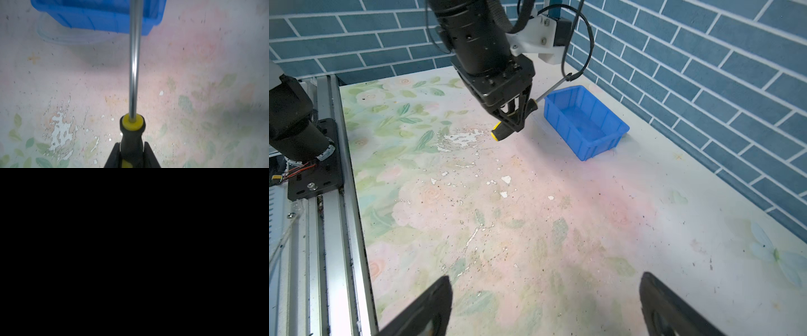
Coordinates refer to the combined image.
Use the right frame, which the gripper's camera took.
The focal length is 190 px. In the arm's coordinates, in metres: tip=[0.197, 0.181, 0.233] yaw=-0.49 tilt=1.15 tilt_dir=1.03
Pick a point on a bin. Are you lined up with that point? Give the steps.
Bin: at (603, 145)
Going straight down, the gripper lands at: (520, 316)
Offset right in the picture ≈ 0.178 m
Offset up in the picture ≈ 0.304 m
Picture right, in the arm's axes = (cos(yaw), sin(yaw)) = (cos(-0.49), sin(-0.49)) = (0.882, -0.471)
Picture up, in the arm's axes = (-sin(yaw), cos(yaw)) = (0.471, 0.882)
Move = offset right × picture right + offset up × picture up = 0.178 × (0.882, -0.471) + 0.304 × (0.471, 0.882) = (0.300, 0.184) m
New position = tip + move = (0.197, 0.181) + (0.300, 0.184) = (0.497, 0.365) m
Distance to move = √(0.300² + 0.184²) = 0.352 m
Lined up (within 0.02 m)? 0.352 ≥ 0.02, so no
